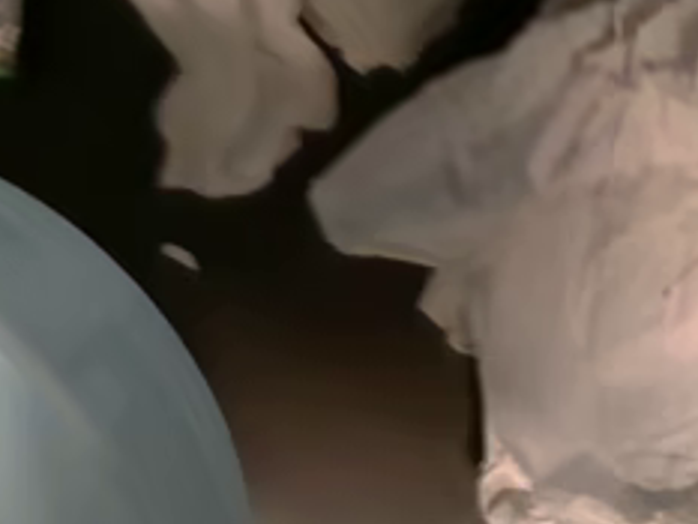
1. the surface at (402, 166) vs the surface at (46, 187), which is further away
surface at (46, 187)
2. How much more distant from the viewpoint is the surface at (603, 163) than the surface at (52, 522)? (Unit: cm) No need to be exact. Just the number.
4
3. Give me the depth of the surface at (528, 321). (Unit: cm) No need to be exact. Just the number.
15
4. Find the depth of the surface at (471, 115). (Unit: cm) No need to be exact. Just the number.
14
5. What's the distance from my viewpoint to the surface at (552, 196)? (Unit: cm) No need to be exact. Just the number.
14
